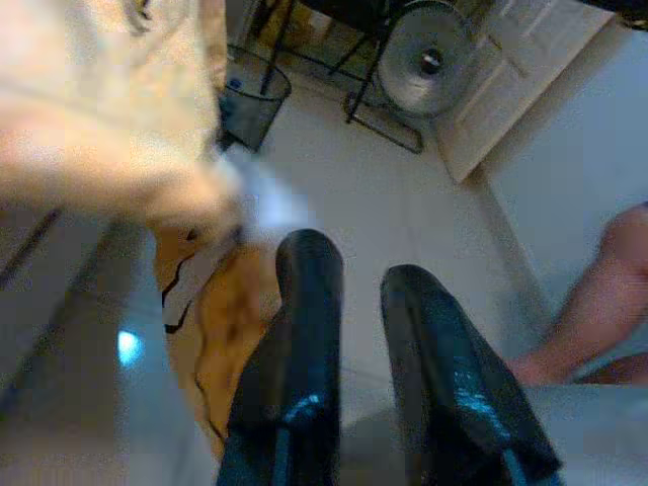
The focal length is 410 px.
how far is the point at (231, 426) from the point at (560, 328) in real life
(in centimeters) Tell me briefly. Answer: That's roughly 95.2 cm.
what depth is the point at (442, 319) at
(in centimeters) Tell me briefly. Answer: The depth is 7.1 cm.
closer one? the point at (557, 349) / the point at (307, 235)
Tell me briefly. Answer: The point at (307, 235), it seems.
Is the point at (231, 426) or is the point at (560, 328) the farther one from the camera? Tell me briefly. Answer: The point at (560, 328) lies farther out.
